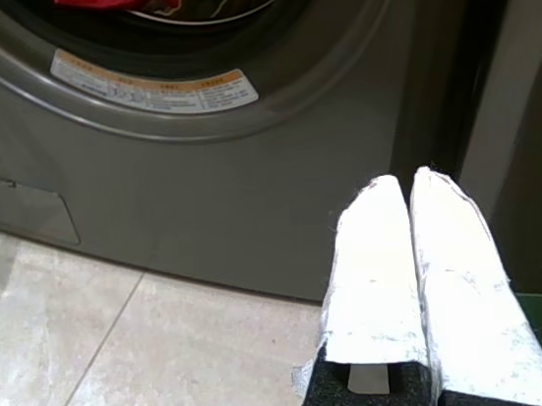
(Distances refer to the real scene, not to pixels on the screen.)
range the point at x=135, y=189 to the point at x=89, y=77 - 15.1 centimeters
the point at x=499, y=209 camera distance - 64.2 centimeters
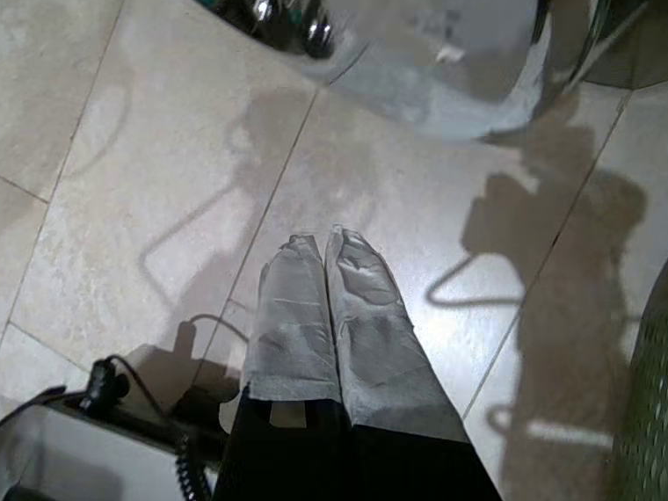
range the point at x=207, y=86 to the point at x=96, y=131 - 18.9 centimeters
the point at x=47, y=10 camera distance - 83.0 centimeters
